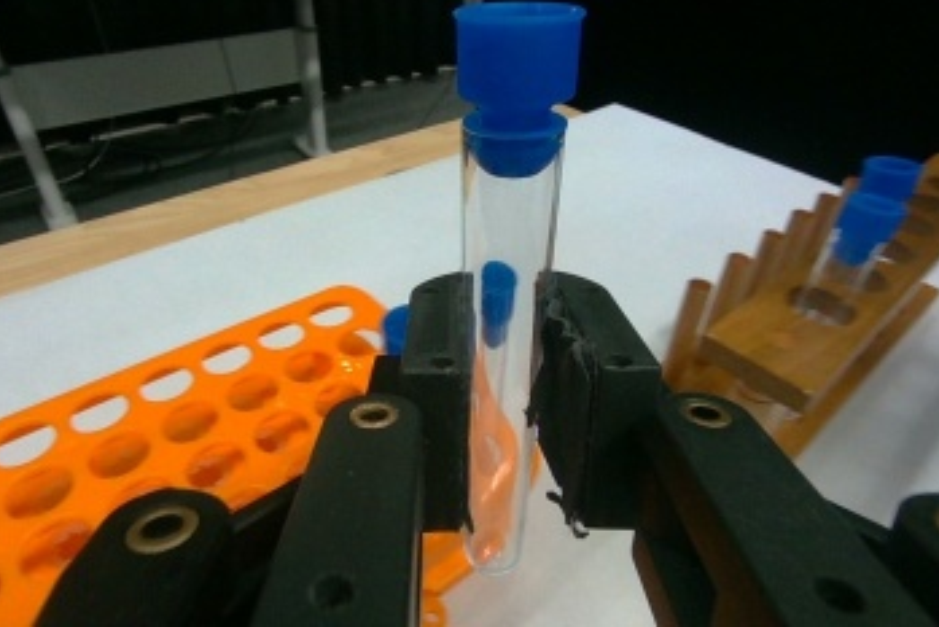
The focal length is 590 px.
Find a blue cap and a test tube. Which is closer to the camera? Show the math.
Blue cap: at (870, 216), depth ≈ 17.8 cm
Test tube: at (517, 39), depth ≈ 5.8 cm
Compare the depths: 5.8 < 17.8
Answer: test tube
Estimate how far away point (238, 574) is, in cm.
6.4
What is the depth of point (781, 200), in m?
0.45
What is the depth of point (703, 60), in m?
1.03
